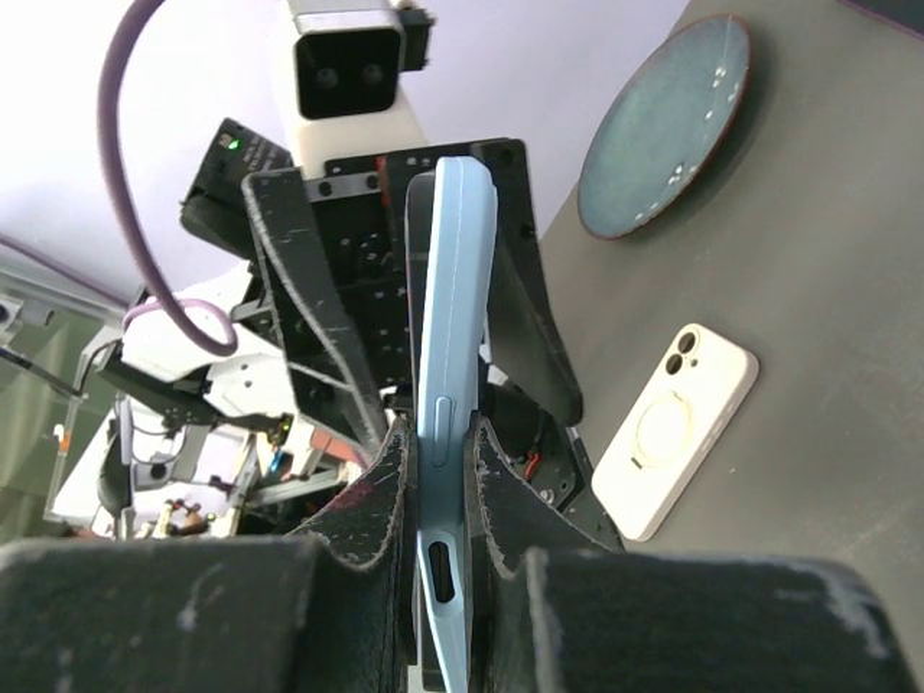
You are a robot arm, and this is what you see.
(1) What is the depth value of the light blue case? Tell me briefly.
Solution: About 11.3 centimeters.
(2) Before I go further, how long is the phone at [703, 376]? Tell me briefly.
Solution: It comes to about 15.1 centimeters.
(3) How far is it from the light blue case at [467, 195] over to the phone at [703, 376]? Tell me briefly.
Solution: I'd say 31.6 centimeters.
